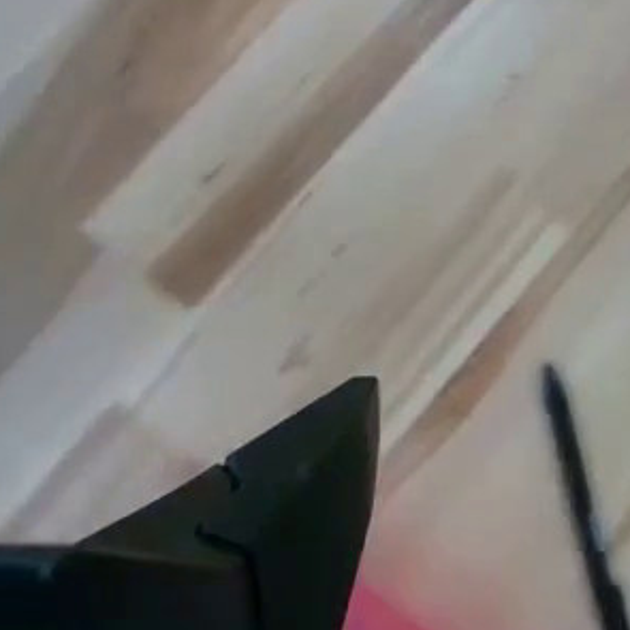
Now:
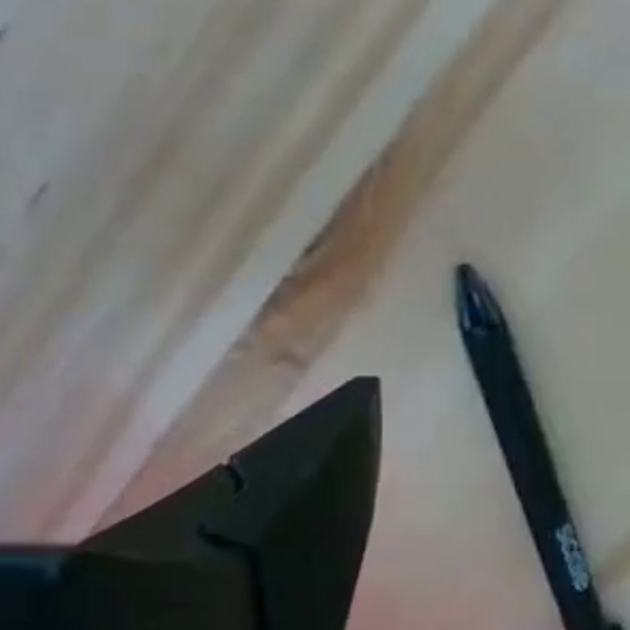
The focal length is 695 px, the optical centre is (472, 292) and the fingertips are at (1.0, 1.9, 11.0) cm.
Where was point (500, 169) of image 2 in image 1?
[564, 317]
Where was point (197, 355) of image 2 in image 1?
[410, 410]
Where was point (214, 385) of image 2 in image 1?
[416, 427]
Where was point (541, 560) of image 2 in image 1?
[576, 534]
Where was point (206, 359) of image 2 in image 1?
[414, 413]
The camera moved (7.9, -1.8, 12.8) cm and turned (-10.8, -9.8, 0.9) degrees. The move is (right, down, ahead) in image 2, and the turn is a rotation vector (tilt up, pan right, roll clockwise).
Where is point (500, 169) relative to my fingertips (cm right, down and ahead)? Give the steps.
In image 1: (564, 317)
Lens distortion: small
Corrected for the turn = (564, 317) rotated by (10.8, 9.8, -0.9) degrees = (691, 181)
Disparity in x = 691 - 500 = 191 px
Pixels from centre = 691 - 472 = 219 px
Depth = (focal length * move right - pixels from centre * move ahead) / disparity = (695 * 7.9 - 219 * 12.8) / 191 = (5490.5 - 2803.2) / 191 = 2687.3 / 191 = 14.1 cm
Right of the camera = (x - centre x) * depth / focal length = (500 - 472) * 14.1 / 695 = 0.6 cm
Down from the camera = (y - centre y) * depth / focal length = (169 - 292) * 14.1 / 695 = -2.5 cm
From the fingertips = (right, down, depth) - fingertips = (0.6, -2.5, 14.1) - (1.0, 1.9, 11.0) = (-0.4, -4.4, 3.1) cm
Would the fingertips close on that exact spot? no
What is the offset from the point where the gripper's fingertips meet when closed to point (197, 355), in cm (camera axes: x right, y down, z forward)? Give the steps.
In image 1: (410, 410)
Lens distortion: small
Corrected for the turn = (410, 410) rotated by (10.8, 9.8, -0.9) degrees = (530, 278)
Disparity in x = 530 - 197 = 333 px
Pixels from centre = 530 - 472 = 58 px
Depth = (focal length * move right - pixels from centre * move ahead) / disparity = (695 * 7.9 - 58 * 12.8) / 333 = (5490.5 - 742.4) / 333 = 4748.1 / 333 = 14.3 cm
Right of the camera = (x - centre x) * depth / focal length = (197 - 472) * 14.3 / 695 = -5.7 cm
Down from the camera = (y - centre y) * depth / focal length = (355 - 292) * 14.3 / 695 = 1.3 cm
From the fingertips = (right, down, depth) - fingertips = (-5.7, 1.3, 14.3) - (1.0, 1.9, 11.0) = (-6.7, -0.6, 3.3) cm
Would the fingertips close on that exact spot? no
